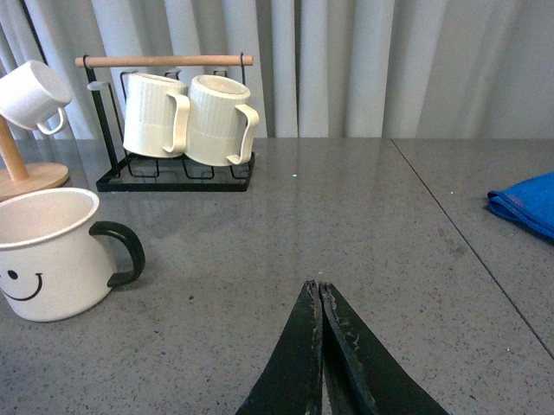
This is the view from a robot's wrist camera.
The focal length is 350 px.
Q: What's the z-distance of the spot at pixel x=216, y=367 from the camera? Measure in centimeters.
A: The spot at pixel x=216, y=367 sits about 25.8 centimeters away.
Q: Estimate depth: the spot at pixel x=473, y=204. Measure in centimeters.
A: Somewhere near 47.2 centimeters.
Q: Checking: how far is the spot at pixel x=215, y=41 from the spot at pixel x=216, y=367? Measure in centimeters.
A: Roughly 59.1 centimeters.
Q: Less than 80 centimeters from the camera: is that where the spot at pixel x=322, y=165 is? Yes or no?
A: yes
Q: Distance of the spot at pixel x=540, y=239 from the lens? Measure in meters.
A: Around 0.399 meters.
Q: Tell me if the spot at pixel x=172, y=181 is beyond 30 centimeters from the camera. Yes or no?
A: yes
